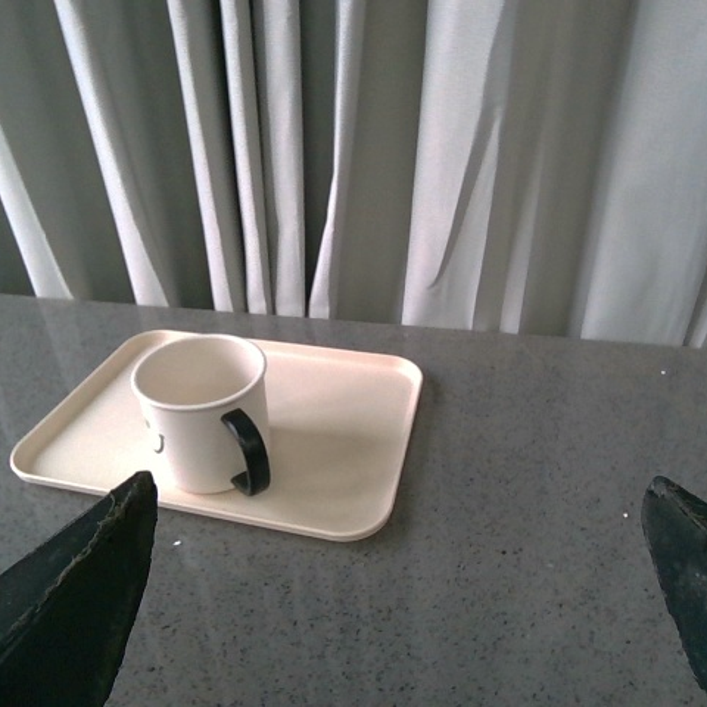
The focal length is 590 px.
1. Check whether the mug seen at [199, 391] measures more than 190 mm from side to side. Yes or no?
No.
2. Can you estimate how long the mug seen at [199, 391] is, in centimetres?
It measures roughly 11.8 cm.
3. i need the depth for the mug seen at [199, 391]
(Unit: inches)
That's 18.1 in.
